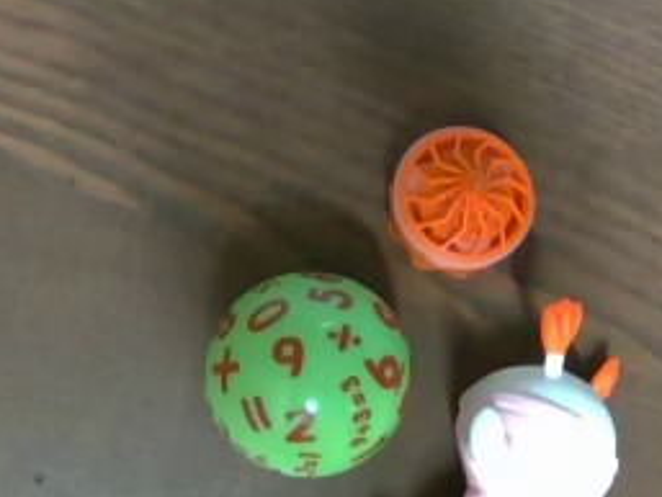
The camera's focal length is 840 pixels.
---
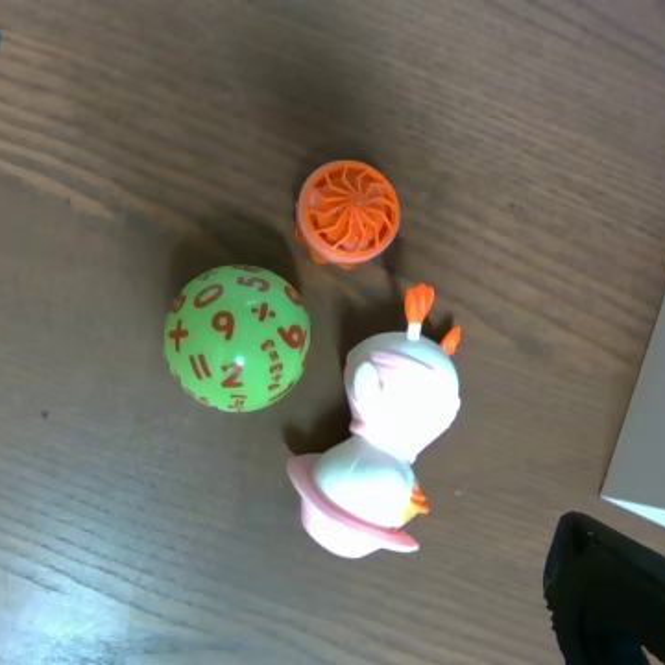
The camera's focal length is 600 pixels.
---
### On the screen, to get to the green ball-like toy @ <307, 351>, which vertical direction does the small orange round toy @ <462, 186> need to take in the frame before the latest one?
down

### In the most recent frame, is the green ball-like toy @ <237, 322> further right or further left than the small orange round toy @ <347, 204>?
left

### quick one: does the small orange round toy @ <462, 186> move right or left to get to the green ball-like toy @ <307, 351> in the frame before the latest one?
left

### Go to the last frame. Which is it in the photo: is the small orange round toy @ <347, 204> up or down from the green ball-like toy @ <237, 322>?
up

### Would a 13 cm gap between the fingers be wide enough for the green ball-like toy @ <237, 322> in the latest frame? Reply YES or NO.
YES

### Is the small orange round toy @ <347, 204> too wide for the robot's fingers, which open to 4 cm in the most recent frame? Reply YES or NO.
YES

